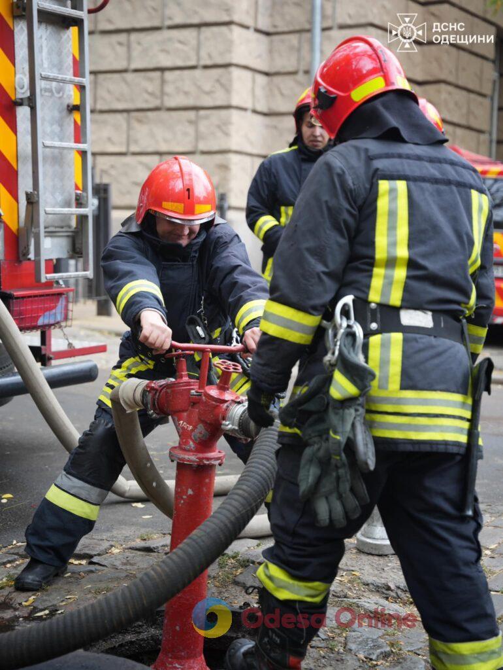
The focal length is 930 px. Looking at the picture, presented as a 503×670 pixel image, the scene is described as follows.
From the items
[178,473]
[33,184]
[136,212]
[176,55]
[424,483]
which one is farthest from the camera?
[176,55]

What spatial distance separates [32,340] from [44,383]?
1.14 meters

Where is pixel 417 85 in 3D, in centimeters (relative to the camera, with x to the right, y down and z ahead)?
(225, -338, 1254)

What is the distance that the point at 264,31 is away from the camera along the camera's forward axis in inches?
470

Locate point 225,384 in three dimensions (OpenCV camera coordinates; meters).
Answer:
(-0.08, 0.14, 2.70)

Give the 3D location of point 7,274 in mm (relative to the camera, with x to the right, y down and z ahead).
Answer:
(-1210, -300, 4590)

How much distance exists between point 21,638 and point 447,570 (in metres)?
1.06

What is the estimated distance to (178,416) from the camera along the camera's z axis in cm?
274

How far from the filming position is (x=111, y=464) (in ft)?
11.4

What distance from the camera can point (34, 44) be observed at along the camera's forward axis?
14.5ft

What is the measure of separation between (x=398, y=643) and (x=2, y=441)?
3375 millimetres

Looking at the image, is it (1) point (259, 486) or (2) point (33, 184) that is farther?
(2) point (33, 184)

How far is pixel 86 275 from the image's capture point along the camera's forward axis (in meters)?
4.79

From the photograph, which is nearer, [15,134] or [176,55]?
[15,134]

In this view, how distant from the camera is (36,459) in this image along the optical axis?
5277 mm

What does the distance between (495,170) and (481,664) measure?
7.91m

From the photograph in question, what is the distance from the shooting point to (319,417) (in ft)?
7.53

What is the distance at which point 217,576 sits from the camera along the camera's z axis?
11.4ft

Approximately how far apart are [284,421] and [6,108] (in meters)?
2.84

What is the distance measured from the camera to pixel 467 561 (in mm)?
2279

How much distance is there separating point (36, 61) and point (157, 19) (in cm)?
802

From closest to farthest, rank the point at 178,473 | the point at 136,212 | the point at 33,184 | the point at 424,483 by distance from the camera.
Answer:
the point at 424,483 → the point at 178,473 → the point at 136,212 → the point at 33,184

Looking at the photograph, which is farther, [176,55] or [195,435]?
[176,55]
